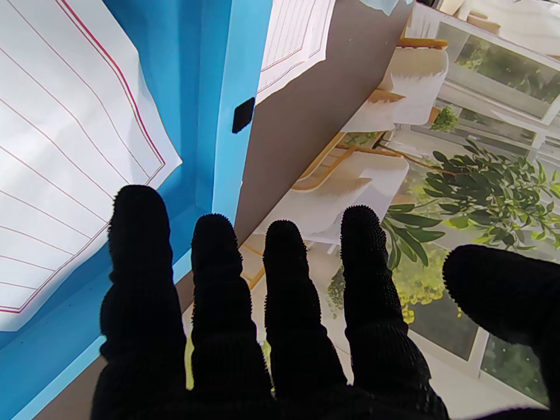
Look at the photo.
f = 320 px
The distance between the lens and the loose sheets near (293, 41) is 37.2 centimeters.
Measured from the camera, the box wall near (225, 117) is 23.0 centimeters away.
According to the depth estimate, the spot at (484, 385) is 47.9 centimeters from the camera.
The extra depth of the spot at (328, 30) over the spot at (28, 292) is 21.3 centimeters.
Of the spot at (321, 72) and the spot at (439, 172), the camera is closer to the spot at (321, 72).
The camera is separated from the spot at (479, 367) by 49.3 centimeters.
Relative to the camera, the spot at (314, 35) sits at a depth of 41.1 centimeters.
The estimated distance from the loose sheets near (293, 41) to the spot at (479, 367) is 55.0 centimeters.
